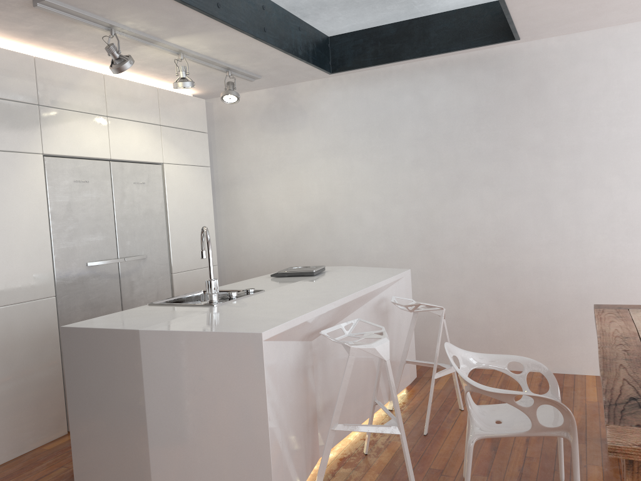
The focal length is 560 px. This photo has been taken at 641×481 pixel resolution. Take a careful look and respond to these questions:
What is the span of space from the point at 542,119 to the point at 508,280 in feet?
4.07

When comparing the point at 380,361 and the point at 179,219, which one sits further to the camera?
the point at 179,219

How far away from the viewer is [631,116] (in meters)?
3.89

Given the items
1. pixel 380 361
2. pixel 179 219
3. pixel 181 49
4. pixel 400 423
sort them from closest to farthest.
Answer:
pixel 400 423 → pixel 380 361 → pixel 181 49 → pixel 179 219

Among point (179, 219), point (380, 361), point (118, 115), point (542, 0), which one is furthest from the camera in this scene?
point (179, 219)

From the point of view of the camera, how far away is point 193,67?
13.9ft

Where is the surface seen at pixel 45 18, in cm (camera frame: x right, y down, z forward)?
(-152, -123, 307)

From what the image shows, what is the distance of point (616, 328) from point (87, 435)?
7.90 feet

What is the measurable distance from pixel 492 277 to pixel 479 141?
1076 millimetres

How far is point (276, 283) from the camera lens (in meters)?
3.55

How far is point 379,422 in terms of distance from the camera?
349 cm

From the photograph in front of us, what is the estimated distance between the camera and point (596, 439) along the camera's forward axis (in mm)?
3033

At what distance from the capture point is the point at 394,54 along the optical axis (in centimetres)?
444

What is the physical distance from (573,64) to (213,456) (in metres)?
3.59

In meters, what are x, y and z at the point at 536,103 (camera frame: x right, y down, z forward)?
(1.62, -1.02, 4.15)

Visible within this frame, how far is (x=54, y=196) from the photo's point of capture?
11.9 feet

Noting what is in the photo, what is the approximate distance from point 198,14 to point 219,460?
7.79ft

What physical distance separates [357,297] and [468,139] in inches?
75.3

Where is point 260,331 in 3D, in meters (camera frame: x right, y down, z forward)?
(-0.24, 0.37, 2.24)

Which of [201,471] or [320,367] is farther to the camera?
[320,367]

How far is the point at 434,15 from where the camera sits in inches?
169

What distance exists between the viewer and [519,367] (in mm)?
4337

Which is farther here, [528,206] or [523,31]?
[528,206]
